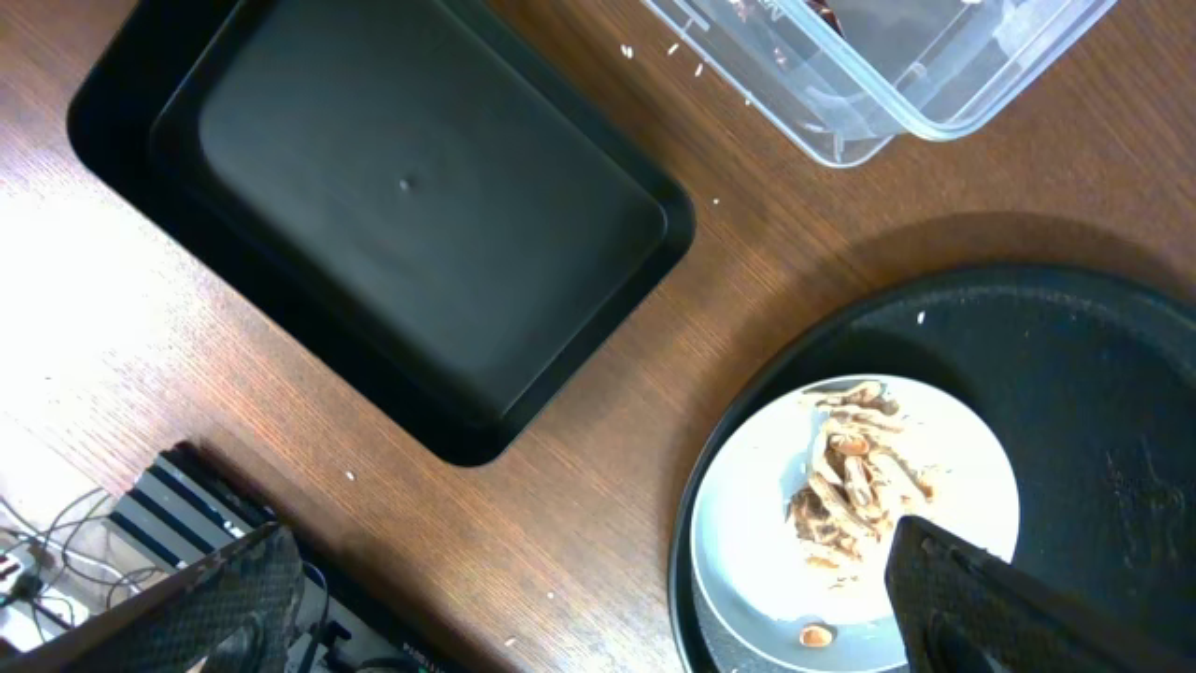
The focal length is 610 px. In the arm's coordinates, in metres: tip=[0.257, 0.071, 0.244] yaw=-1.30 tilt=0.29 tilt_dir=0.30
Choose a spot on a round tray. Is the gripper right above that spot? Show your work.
Round tray: at (1105, 412)
Going straight down, the gripper lands at: (602, 327)
Gap right in the image: about 0.292 m
Gap up in the image: about -0.046 m
Image right, in the arm's axes = (cos(yaw), sin(yaw)) = (cos(-1.30), sin(-1.30)) = (0.267, -0.964)
Image up, in the arm's axes = (-sin(yaw), cos(yaw)) = (0.964, 0.267)
Move = gap right * image right + gap up * image up = 0.292 * (0.267, -0.964) + (-0.046) * (0.964, 0.267) = (0.034, -0.294) m
Goal = tip + move = (0.257, 0.071) + (0.034, -0.294) = (0.291, -0.223) m
Distance to move = sqrt(0.034^2 + (-0.294)^2) = 0.296 m
Lined up (within 0.02 m)? 0.296 >= 0.02, so no
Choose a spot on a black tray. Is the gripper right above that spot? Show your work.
Black tray: at (413, 223)
Going straight down, the gripper lands at: (602, 327)
Gap right in the image: about -0.106 m
Gap up in the image: about 0.055 m
Image right, in the arm's axes = (cos(yaw), sin(yaw)) = (cos(-1.30), sin(-1.30)) = (0.267, -0.964)
Image up, in the arm's axes = (-sin(yaw), cos(yaw)) = (0.964, 0.267)
Move = gap right * image right + gap up * image up = -0.106 * (0.267, -0.964) + 0.055 * (0.964, 0.267) = (0.025, 0.117) m
Goal = tip + move = (0.257, 0.071) + (0.025, 0.117) = (0.282, 0.188) m
Distance to move = sqrt(0.025^2 + 0.117^2) = 0.120 m
Lined up (within 0.02 m)? 0.120 >= 0.02, so no
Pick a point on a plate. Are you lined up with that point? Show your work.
Plate: at (767, 543)
Going straight down, the gripper lands at: (602, 327)
Gap right in the image: about 0.101 m
Gap up in the image: about -0.130 m
Image right, in the arm's axes = (cos(yaw), sin(yaw)) = (cos(-1.30), sin(-1.30)) = (0.267, -0.964)
Image up, in the arm's axes = (-sin(yaw), cos(yaw)) = (0.964, 0.267)
Move = gap right * image right + gap up * image up = 0.101 * (0.267, -0.964) + (-0.130) * (0.964, 0.267) = (-0.098, -0.132) m
Goal = tip + move = (0.257, 0.071) + (-0.098, -0.132) = (0.159, -0.061) m
Distance to move = sqrt((-0.098)^2 + (-0.132)^2) = 0.164 m
Lined up (within 0.02 m)? 0.164 >= 0.02, so no
